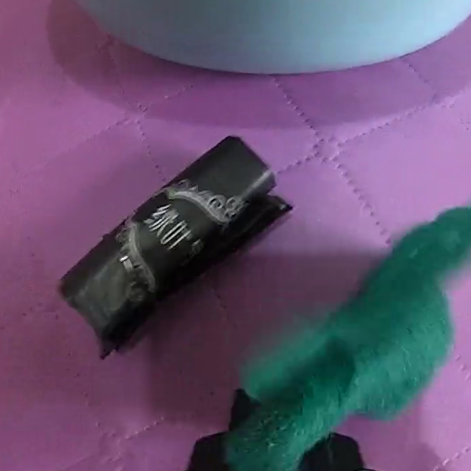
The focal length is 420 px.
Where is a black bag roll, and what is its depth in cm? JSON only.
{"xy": [175, 265], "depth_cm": 11.1}
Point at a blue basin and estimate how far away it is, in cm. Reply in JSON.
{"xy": [283, 2], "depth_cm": 8.2}
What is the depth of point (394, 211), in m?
0.132
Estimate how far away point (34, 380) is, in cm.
12.6
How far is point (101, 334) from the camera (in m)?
0.109
